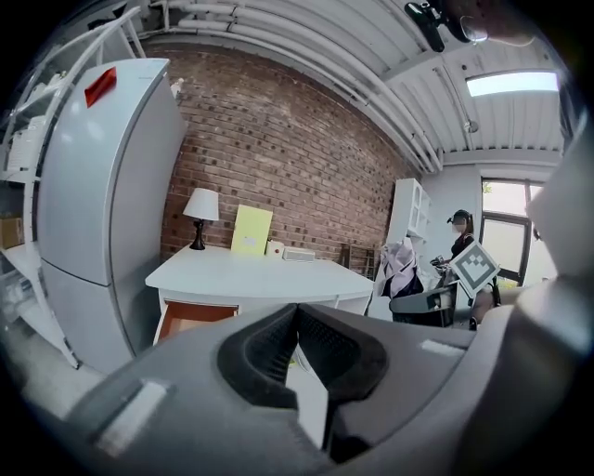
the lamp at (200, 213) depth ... 675 millimetres
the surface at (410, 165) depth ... 1849 millimetres
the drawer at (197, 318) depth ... 481 millimetres
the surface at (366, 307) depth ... 855 millimetres
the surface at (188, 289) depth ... 371 millimetres
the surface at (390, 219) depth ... 1710 millimetres
